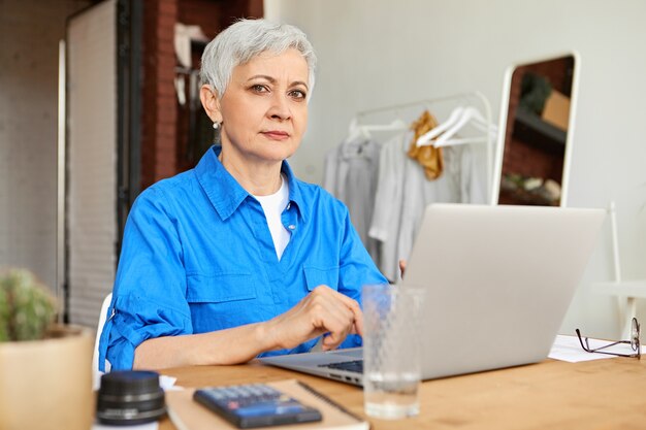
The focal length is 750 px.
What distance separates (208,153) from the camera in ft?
5.68

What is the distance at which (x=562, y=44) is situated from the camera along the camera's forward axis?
130 inches

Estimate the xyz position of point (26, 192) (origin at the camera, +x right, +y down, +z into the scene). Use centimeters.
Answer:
(-260, -20, 656)

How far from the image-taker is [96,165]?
189 inches

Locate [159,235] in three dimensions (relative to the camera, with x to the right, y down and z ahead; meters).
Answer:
(-0.32, 0.04, 1.47)

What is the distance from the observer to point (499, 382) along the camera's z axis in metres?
1.08

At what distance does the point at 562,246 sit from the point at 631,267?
2.08 m

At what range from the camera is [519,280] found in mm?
1102

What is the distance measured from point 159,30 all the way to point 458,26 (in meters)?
1.91

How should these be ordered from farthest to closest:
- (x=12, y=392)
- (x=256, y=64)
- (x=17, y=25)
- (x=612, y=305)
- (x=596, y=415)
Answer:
(x=17, y=25) → (x=612, y=305) → (x=256, y=64) → (x=596, y=415) → (x=12, y=392)

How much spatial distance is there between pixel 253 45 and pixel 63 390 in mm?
1157

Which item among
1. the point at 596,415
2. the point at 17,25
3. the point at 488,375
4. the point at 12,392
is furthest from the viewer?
the point at 17,25

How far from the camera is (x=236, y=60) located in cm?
169

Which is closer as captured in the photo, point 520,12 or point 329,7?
point 520,12

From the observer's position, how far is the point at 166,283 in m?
1.40

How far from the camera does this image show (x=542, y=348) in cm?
124

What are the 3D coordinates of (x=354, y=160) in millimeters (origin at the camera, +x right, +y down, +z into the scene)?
(171, -298, 4086)

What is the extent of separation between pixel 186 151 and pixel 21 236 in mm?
2437

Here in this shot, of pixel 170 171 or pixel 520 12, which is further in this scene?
pixel 170 171

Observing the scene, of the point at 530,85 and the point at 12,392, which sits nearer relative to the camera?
the point at 12,392

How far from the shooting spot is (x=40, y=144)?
6.61m

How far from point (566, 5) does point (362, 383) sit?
2759 mm

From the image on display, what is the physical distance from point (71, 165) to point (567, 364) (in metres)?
4.42
